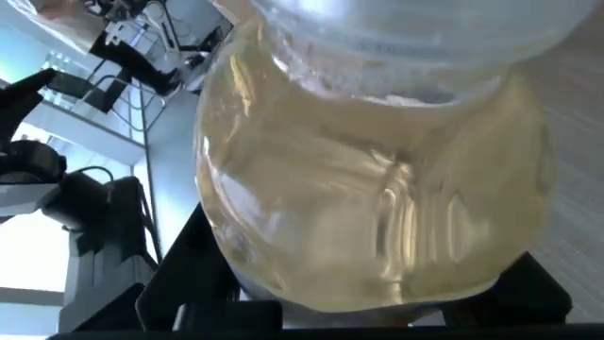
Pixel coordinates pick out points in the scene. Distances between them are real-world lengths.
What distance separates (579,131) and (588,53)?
3.92 inches

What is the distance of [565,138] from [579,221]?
0.287ft

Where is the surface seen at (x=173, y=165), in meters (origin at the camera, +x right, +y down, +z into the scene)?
(-1.040, -0.015, 2.499)

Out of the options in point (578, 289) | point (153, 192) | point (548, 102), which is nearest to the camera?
point (578, 289)

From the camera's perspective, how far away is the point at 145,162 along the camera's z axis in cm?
288.0

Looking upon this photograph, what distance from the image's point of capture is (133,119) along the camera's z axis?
3442 millimetres

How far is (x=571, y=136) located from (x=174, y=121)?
10.004ft

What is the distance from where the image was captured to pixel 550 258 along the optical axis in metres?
0.270

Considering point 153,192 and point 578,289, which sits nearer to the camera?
point 578,289

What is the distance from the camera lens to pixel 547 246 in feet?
0.902

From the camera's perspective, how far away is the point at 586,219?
0.879 ft

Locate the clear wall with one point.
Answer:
(377, 189)

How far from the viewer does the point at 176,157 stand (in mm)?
2547

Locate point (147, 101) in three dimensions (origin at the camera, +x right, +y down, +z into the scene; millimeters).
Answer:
(-1814, -780, 3626)

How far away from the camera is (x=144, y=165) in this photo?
286.1 cm

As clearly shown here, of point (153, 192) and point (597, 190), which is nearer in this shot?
point (597, 190)

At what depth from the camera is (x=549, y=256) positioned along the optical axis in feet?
0.890

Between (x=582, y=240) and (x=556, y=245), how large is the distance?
0.019m
